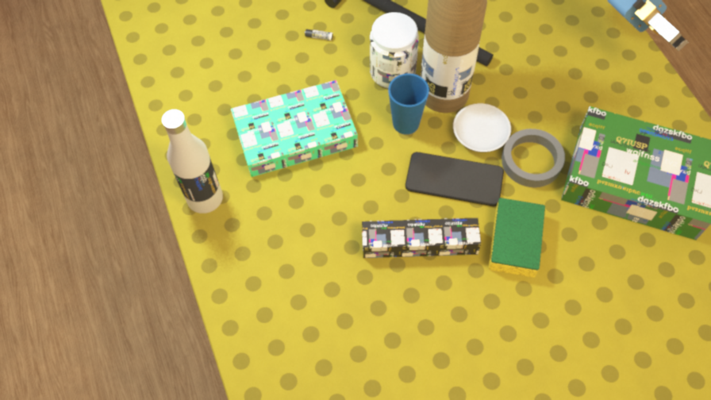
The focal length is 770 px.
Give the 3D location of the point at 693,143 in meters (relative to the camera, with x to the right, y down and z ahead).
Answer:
(0.540, -0.091, 1.229)

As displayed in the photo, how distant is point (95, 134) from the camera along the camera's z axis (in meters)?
2.13

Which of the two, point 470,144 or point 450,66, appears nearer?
point 450,66

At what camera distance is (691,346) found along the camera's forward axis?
113.8 centimetres

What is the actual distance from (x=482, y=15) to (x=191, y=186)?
19.93 inches

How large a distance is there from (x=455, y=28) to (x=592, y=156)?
30.3 cm

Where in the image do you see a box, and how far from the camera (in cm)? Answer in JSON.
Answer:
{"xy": [294, 128], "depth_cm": 128.0}

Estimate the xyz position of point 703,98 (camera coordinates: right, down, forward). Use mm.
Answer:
(973, -283, 2150)

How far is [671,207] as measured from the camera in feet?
3.86

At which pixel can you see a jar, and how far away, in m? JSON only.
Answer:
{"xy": [393, 48], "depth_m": 1.262}

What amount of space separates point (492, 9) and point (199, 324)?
1.01 metres

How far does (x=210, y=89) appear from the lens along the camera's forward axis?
1369 mm

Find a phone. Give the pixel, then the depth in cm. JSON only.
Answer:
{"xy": [455, 178], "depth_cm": 126.7}

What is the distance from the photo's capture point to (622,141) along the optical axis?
4.043 feet

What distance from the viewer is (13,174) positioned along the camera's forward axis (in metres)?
2.07

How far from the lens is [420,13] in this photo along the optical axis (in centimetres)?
144.2

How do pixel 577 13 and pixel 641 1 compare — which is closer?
pixel 641 1

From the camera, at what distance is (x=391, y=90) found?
1259mm

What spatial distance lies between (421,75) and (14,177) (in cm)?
129.0

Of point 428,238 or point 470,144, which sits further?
point 470,144
